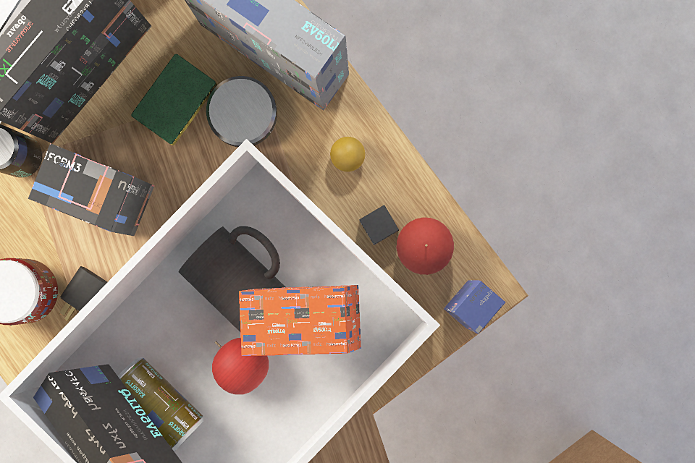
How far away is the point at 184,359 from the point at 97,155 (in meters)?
0.275

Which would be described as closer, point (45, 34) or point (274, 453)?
point (45, 34)

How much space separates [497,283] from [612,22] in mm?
979

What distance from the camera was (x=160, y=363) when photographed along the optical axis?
1817 mm

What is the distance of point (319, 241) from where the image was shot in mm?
1819

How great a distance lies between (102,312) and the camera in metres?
1.739

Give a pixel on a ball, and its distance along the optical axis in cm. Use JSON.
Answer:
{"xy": [347, 154], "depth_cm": 178.3}

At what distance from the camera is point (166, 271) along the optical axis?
182.0 cm

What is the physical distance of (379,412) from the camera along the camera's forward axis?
2.628m

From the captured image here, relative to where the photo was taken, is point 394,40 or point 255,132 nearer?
point 255,132

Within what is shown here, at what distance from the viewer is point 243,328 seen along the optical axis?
1.667 metres

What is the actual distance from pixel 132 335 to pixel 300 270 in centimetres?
22.2

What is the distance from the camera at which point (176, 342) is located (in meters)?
1.817

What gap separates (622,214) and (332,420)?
1078mm

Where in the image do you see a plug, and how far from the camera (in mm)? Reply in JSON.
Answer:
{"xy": [80, 291], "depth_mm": 1791}

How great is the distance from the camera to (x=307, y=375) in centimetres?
181.4

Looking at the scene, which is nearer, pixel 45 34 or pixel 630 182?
pixel 45 34

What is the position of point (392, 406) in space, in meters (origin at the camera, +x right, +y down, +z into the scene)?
(0.079, 0.310, 2.628)

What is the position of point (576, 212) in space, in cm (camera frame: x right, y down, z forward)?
(40.7, -3.4, 263.5)
